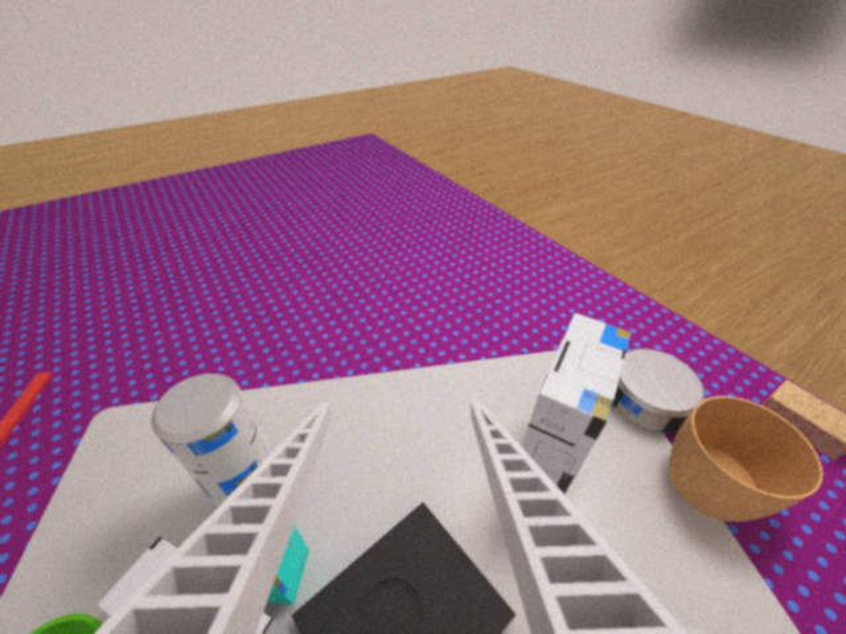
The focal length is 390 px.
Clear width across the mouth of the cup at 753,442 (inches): 3.3 inches
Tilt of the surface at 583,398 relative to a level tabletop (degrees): 0 degrees
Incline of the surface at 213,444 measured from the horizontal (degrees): 90 degrees
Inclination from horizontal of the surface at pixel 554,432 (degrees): 90 degrees
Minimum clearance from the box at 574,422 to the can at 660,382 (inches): 1.8 inches
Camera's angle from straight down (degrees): 47 degrees
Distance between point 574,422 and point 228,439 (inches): 8.8 inches
